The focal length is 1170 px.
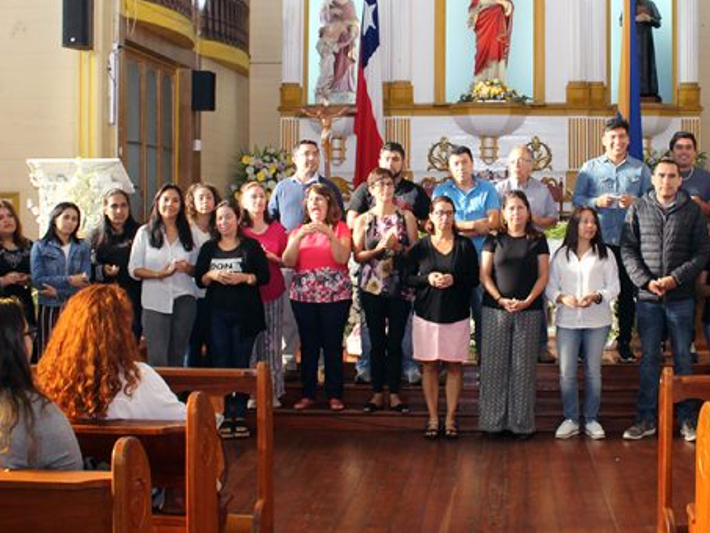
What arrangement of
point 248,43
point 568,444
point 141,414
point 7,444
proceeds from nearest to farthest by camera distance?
point 7,444 → point 141,414 → point 568,444 → point 248,43

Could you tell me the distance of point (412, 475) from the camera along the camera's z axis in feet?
17.4

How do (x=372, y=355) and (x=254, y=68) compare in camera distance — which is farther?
(x=254, y=68)

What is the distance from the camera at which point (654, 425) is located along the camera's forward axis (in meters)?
6.04

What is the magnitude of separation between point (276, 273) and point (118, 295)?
275cm

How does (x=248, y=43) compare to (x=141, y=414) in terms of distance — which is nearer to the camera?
(x=141, y=414)

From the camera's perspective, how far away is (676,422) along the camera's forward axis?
20.0 feet

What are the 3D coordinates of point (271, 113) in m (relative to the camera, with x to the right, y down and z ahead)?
(-1.06, -1.95, 15.01)

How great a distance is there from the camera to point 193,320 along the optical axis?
6.20 metres

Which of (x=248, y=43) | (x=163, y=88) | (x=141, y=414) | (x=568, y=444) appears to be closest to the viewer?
(x=141, y=414)

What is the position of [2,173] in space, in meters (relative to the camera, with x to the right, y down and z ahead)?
(-2.73, -0.73, 9.32)

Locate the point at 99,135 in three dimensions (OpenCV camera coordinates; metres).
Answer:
(-1.98, -1.02, 9.27)

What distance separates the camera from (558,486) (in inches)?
199

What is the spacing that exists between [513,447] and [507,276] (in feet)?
2.81

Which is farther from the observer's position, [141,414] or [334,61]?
[334,61]

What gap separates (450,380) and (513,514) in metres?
1.47

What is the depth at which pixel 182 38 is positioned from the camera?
39.3 ft

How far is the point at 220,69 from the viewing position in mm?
13775

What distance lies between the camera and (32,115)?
9.27 m

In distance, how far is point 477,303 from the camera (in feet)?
20.7

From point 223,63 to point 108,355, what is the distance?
10.5 m

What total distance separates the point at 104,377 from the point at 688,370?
332cm

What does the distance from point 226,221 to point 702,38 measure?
1012 cm
